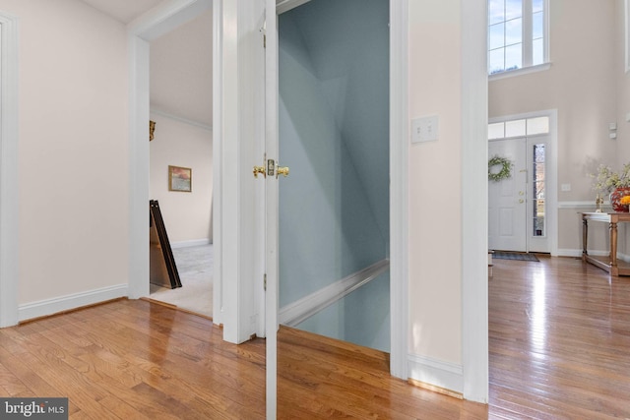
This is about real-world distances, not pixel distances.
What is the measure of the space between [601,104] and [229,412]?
5913 millimetres

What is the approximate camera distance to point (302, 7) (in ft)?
7.97

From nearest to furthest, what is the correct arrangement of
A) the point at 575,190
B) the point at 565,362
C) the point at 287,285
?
the point at 565,362 < the point at 287,285 < the point at 575,190

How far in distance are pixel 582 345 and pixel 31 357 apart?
3.08m

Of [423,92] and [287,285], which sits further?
[287,285]

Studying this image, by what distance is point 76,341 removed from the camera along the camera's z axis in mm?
1749

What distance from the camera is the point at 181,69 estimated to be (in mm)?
3846

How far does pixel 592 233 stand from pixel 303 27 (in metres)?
4.94

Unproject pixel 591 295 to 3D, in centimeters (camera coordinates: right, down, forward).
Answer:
(245, 76, 255)

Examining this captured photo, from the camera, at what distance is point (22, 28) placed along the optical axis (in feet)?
6.79

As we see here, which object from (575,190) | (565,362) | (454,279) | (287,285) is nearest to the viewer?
(454,279)

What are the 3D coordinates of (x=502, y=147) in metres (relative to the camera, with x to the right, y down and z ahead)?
(3.21, -1.08, 4.92)

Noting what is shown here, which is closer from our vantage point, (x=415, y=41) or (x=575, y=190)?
(x=415, y=41)

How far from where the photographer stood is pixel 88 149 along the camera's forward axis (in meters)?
2.44

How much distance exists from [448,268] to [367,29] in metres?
2.15

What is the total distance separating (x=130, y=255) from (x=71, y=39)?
1.84m

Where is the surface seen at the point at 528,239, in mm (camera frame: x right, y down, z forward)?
(3543, 491, 4773)

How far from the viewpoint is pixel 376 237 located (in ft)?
13.4

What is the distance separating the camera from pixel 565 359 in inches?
59.8

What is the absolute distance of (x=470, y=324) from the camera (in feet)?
3.98

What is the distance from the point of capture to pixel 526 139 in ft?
15.6

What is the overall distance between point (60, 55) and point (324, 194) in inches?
95.9

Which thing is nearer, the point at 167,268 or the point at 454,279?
the point at 454,279
